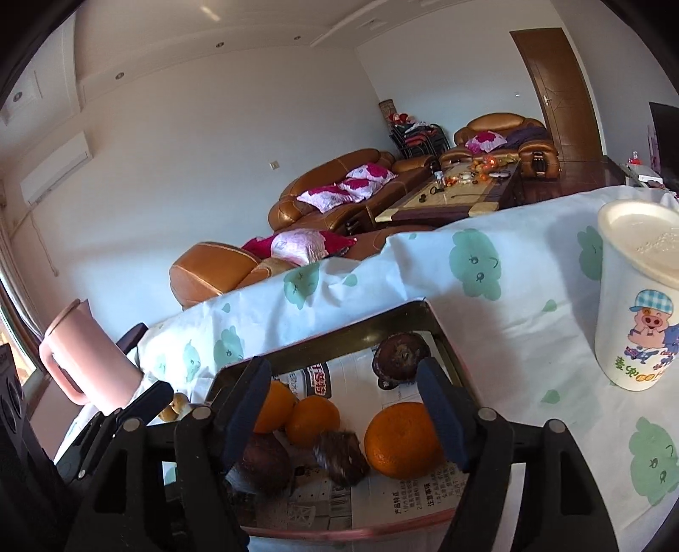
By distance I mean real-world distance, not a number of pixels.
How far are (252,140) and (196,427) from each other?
3.016 m

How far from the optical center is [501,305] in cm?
18.7

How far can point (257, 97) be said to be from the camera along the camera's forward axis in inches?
90.37

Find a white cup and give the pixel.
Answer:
(637, 297)

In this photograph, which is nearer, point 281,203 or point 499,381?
point 499,381

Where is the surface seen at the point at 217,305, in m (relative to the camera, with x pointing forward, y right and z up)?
(0.312, -0.162, -0.016)

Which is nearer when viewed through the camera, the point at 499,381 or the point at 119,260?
the point at 499,381

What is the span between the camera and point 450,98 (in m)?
2.905

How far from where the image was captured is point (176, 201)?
195.3cm

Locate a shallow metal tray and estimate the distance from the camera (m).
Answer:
(340, 336), 0.210 m

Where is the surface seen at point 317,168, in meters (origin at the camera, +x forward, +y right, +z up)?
(2.750, -0.291, 1.427)

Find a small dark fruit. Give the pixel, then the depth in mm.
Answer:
[342,457], 128 mm

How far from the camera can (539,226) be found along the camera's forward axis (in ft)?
0.575

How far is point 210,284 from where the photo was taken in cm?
112.2

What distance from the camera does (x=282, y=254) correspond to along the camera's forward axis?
133.9 centimetres

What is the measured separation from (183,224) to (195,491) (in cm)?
254.7

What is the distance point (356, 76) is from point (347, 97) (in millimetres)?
656

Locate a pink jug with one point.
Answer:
(85, 361)

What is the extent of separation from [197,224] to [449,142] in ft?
12.398

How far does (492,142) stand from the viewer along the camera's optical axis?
238.2cm

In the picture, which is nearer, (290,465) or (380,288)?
(290,465)
